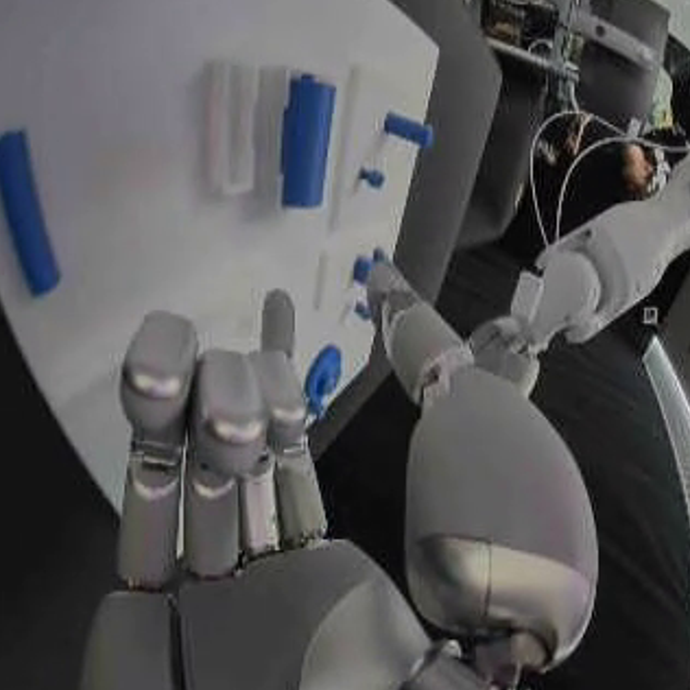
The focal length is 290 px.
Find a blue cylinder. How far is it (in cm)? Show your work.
Pixel: (308, 114)
Edge pixels: (297, 205), (312, 79)
Span in pixels = sqrt((312 - 297)**2 + (205 - 79)**2) = 127 px
True span ~ 6.1 cm
Depth = focal length * true span / span in pixels = 290 * 6.1 / 127 = 13.9 cm
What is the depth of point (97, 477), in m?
0.159
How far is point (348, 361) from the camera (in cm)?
44.4
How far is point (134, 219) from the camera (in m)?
0.119
